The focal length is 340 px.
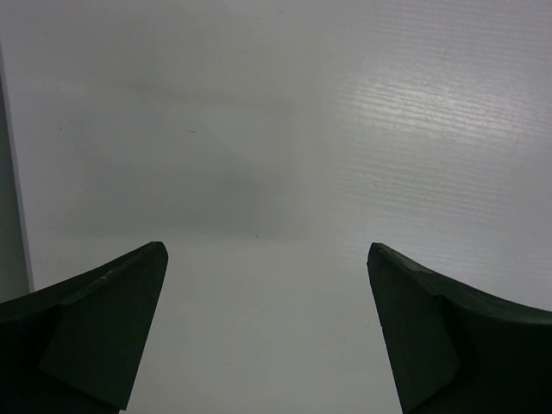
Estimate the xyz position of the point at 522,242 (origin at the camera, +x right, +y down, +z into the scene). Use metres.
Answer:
(0.185, 0.024, 0.253)

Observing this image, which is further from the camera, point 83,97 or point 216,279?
point 216,279

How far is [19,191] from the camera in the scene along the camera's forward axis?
25.3 cm

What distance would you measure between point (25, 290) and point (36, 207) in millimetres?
85

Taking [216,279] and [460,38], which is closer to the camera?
[460,38]

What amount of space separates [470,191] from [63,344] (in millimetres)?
253

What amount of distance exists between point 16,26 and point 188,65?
11.0 cm

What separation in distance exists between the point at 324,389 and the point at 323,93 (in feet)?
0.850

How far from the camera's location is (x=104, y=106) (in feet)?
0.746

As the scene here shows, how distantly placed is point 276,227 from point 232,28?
137mm

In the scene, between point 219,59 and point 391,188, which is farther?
point 391,188

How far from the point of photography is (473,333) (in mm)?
69

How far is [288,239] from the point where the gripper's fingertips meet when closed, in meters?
0.109

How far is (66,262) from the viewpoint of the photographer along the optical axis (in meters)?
0.271

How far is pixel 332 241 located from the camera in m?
0.258

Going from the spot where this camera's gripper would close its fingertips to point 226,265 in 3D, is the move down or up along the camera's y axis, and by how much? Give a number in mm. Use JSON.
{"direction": "down", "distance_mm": 26}

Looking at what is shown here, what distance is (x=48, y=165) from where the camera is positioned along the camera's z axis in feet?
0.796

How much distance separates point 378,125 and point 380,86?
0.97 inches

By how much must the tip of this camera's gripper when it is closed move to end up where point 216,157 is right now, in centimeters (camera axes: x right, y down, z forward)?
(-3.8, -5.5, 8.8)

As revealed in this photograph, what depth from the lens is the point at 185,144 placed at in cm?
23.5

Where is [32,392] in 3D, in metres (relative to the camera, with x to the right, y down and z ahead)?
(-0.053, 0.039, 0.072)

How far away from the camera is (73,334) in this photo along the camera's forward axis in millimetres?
84

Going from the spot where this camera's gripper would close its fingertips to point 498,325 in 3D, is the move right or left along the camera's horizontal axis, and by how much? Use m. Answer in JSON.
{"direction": "right", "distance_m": 0.046}

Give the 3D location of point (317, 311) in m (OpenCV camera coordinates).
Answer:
(0.033, 0.083, 0.280)

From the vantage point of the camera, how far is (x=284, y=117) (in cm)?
22.6
